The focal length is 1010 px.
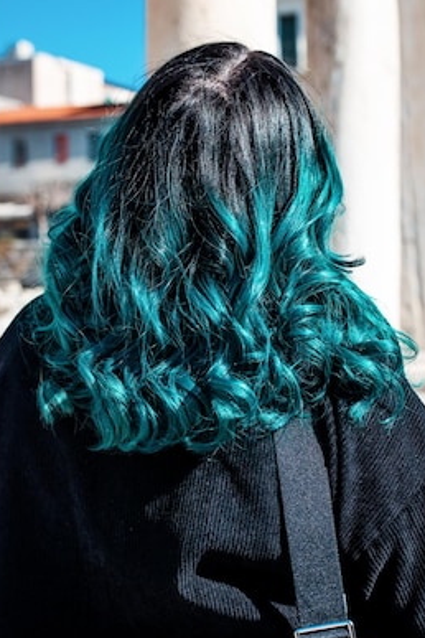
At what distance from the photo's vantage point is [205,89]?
157cm

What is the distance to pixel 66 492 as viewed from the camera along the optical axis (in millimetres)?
1592

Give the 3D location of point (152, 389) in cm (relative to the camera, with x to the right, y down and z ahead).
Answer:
(-9, 10, 148)

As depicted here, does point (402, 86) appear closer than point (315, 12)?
No

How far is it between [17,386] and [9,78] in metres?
72.4

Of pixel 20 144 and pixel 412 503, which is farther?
pixel 20 144

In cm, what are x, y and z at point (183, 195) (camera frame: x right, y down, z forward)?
(-4, -19, 154)

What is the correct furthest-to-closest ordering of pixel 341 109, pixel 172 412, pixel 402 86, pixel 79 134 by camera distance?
pixel 79 134 → pixel 402 86 → pixel 341 109 → pixel 172 412

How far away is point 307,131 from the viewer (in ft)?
5.19

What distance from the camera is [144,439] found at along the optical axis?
1.47m

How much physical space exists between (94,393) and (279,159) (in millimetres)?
456

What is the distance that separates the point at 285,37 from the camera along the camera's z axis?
6128 cm

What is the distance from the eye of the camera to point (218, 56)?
5.36ft

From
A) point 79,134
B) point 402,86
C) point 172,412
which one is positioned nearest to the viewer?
point 172,412

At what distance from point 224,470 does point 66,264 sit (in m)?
0.43

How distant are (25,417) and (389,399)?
574 mm

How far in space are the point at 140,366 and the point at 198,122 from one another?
381 millimetres

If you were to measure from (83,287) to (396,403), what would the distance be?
1.71 feet

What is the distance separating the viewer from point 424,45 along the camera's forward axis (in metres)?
9.71

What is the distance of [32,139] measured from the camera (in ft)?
199

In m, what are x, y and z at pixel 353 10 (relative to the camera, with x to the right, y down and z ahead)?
(0.96, -2.10, 6.90)

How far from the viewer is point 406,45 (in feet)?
32.0

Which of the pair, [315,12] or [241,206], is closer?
[241,206]
